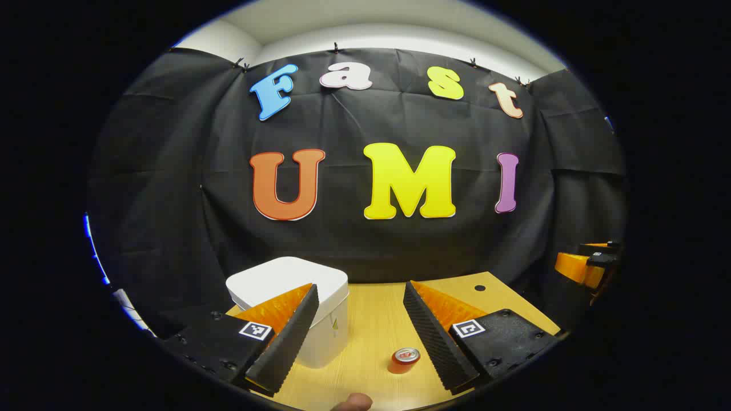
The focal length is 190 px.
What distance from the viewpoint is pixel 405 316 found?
473 mm

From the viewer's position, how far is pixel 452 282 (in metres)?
0.648

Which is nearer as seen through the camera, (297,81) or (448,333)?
(448,333)

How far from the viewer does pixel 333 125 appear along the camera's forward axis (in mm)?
592

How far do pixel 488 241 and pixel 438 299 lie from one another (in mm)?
700

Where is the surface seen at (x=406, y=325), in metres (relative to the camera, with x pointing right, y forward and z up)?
(0.128, 0.428, -0.392)

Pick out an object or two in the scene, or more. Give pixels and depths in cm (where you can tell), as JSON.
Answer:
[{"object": "white desktop bin", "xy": [290, 273], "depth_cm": 29.7}, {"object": "wooden table", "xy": [372, 319], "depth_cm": 46.5}, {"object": "red pop can", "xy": [405, 359]}]

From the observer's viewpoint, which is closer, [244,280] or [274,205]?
[244,280]

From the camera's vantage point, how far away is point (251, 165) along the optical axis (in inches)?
23.16

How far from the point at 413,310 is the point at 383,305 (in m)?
0.519

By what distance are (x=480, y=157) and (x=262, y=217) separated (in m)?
0.850

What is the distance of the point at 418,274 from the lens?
66.7 centimetres

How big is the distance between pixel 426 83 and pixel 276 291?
3.001 feet

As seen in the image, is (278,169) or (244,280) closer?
(244,280)

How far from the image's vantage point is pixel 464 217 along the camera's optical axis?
0.602 m

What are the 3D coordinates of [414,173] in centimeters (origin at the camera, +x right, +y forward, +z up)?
(16.8, 58.3, 13.7)

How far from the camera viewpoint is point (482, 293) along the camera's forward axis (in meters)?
0.539

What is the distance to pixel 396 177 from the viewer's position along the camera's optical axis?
0.584 meters
